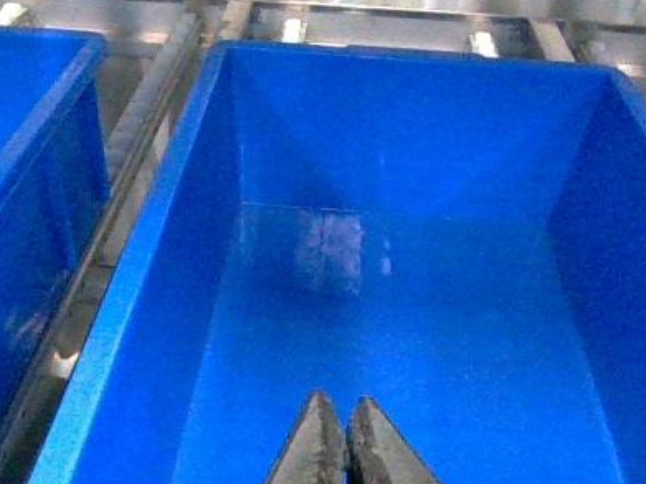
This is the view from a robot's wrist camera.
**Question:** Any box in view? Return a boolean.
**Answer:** True

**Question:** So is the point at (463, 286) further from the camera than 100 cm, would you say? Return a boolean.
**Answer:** False

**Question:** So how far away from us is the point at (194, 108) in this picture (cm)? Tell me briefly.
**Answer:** That's 55.7 cm.

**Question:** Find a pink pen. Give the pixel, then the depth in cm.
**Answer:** I can't answer that: there isn't a pink pen in the photo.

